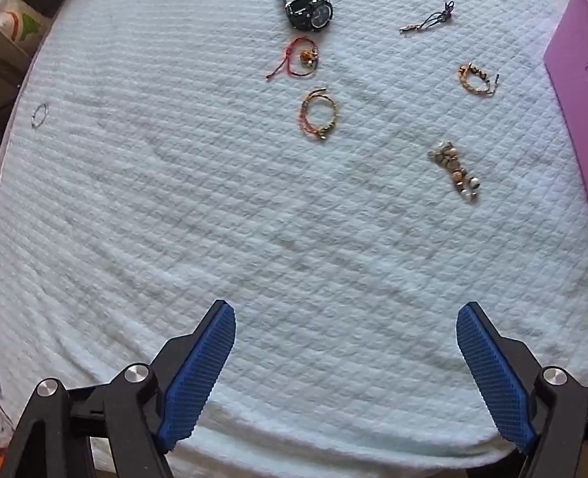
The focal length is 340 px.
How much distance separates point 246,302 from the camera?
370 mm

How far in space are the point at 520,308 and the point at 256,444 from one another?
1.092 feet

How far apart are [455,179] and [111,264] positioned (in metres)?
0.443

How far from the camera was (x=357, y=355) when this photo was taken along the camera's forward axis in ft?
1.119

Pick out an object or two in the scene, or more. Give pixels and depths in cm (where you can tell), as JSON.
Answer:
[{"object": "gold bead bracelet", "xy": [477, 79]}, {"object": "dark cord pendant", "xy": [428, 21]}, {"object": "black watch", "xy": [310, 11], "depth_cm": 41.4}, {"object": "braided bracelet", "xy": [318, 114]}, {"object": "red cord bracelet", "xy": [297, 58]}, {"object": "small ring", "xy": [38, 114]}]

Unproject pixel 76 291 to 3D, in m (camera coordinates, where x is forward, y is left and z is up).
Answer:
(0.404, 0.305, -0.076)

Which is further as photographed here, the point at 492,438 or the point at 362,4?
the point at 362,4

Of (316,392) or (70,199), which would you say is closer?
(316,392)

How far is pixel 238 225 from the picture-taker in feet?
1.289

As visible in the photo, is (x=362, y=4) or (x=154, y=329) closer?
(x=154, y=329)

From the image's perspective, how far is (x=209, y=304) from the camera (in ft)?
1.225

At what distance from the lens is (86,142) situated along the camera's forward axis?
1.513 ft

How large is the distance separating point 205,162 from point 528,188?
410 millimetres

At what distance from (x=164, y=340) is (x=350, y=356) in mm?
214

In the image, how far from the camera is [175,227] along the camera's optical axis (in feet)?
1.327

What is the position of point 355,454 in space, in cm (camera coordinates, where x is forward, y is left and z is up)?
(30.4, -5.5, -22.8)

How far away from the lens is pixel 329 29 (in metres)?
0.445

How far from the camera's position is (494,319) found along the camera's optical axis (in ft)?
1.065
